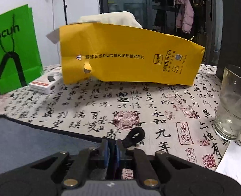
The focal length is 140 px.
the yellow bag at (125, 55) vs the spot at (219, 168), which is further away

yellow bag at (125, 55)

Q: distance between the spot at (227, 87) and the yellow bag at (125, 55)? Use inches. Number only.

7.1

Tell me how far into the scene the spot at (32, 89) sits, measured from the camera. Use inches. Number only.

13.4

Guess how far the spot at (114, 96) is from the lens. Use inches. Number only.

11.1

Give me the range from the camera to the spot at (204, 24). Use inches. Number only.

99.7

